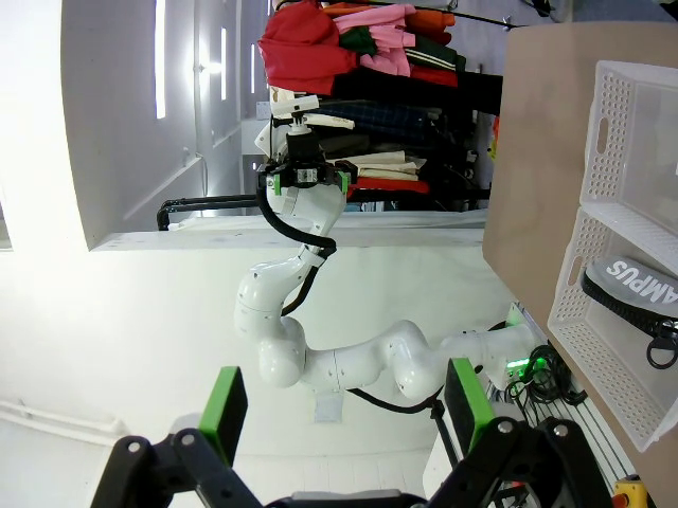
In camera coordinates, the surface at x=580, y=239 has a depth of fifty centimetres.
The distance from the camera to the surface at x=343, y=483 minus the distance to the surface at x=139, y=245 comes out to fifty-two centimetres.
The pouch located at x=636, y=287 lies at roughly thirty-nine centimetres from the camera.
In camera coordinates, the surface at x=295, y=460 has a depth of two hundred fifty-eight centimetres.
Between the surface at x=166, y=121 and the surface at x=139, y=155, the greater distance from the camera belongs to the surface at x=166, y=121.
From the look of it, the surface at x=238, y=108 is five hundred forty-eight centimetres from the camera.
